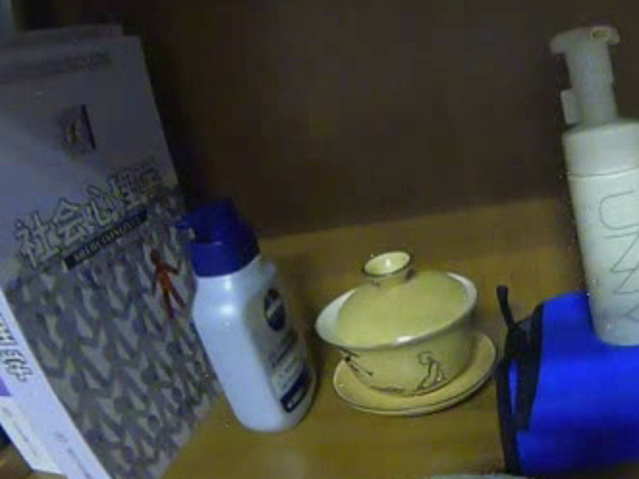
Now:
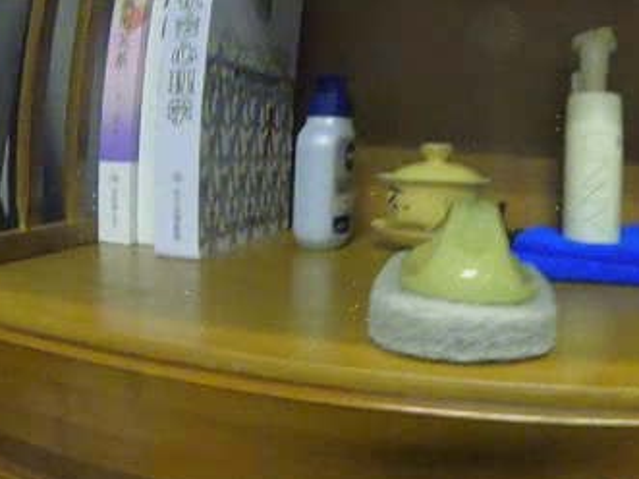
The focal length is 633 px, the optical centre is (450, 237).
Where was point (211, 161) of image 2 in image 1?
[88, 399]
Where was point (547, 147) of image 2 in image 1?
[547, 187]
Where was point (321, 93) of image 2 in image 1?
[205, 240]
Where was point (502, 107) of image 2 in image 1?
[473, 133]
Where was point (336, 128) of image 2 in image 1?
[240, 288]
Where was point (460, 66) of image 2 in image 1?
[395, 96]
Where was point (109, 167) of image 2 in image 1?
out of view
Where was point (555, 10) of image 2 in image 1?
out of view
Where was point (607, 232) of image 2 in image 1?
out of view
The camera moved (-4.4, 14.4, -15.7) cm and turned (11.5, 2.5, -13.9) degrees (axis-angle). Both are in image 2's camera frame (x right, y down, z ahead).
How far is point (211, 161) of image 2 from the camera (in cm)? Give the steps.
Same point in image 1: (88, 399)
Lens distortion: too large to triangulate
Depth ≈ 38.0 cm
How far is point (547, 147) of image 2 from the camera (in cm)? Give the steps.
Same point in image 1: (547, 187)
Lens distortion: too large to triangulate
Depth ≈ 54.5 cm
